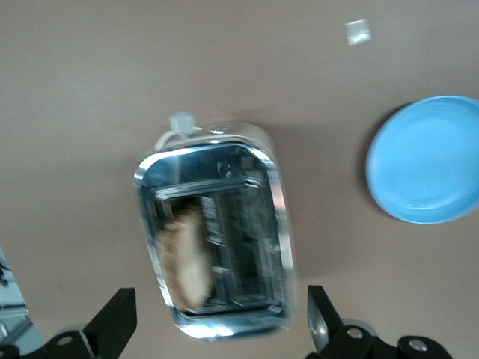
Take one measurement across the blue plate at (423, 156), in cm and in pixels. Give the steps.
Physical size ≈ 19.5 cm
Edges: (422, 100), (422, 223)
Size in pixels = 223 − 100 = 123 px
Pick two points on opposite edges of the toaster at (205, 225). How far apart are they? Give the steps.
Physical size ≈ 15.6 cm
Edges: (147, 238), (287, 209)
Size in pixels = √((287 − 147)² + (238 − 209)²) = 143 px
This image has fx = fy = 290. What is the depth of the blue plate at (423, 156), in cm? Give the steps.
Depth = focal length × physical size ÷ size in pixels = 290 × 19.5 ÷ 123 = 46.0 cm
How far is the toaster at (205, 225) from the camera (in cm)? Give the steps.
Depth = focal length × physical size ÷ size in pixels = 290 × 15.6 ÷ 143 = 31.6 cm
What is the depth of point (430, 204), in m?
0.468
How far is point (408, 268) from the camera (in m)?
0.512
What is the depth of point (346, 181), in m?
0.475
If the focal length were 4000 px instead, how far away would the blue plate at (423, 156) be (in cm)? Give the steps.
Depth = focal length × physical size ÷ size in pixels = 4000 × 19.5 ÷ 123 = 634.1 cm
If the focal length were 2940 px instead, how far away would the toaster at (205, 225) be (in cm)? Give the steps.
Depth = focal length × physical size ÷ size in pixels = 2940 × 15.6 ÷ 143 = 320.7 cm
